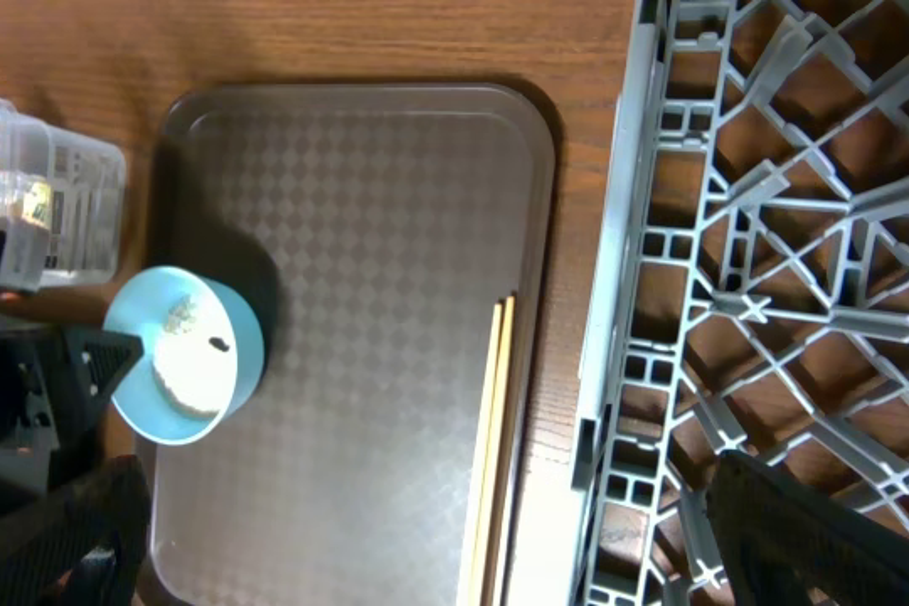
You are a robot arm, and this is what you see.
If you faced the camera, which of your ears, left or right, would be nearer to the light-blue cup?
A) right
B) left
A) right
Is the light-blue cup's pixel x-coordinate less than half the image width?
A) yes
B) no
A) yes
